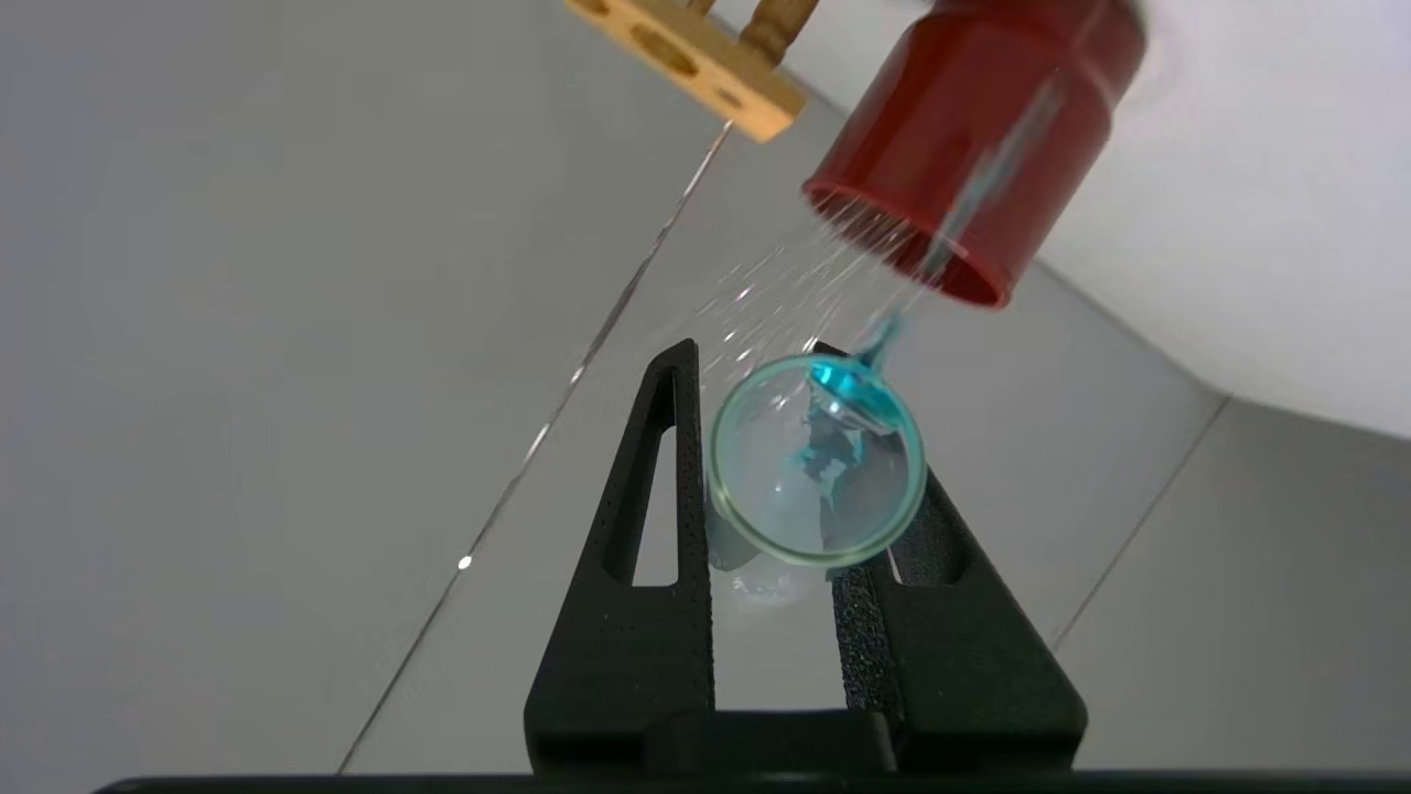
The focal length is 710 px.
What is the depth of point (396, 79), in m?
0.378
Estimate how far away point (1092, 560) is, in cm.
52.4
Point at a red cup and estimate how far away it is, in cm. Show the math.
Position in the image: (992, 56)
Edge pixels: (889, 58), (1083, 178)
Size in the image = sqrt((1083 - 889)^2 + (178 - 58)^2) = 228 px
Actual size ≈ 7.3 cm
Depth = focal length * actual size / size in the image = 710 * 7.3 / 228 = 22.7 cm
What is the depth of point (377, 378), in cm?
41.2
